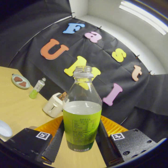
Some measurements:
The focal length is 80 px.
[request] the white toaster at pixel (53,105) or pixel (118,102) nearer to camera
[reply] The white toaster at pixel (53,105) is closer.
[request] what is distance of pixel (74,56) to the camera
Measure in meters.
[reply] Around 0.845 meters.
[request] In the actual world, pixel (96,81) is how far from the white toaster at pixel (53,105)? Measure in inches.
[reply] Around 22.4 inches.
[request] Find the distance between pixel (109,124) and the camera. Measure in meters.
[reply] The camera is 0.094 meters from pixel (109,124).
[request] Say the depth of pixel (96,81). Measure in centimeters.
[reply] Roughly 86.9 centimeters from the viewpoint.
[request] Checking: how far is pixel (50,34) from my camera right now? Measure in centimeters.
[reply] Maybe 77.5 centimeters.
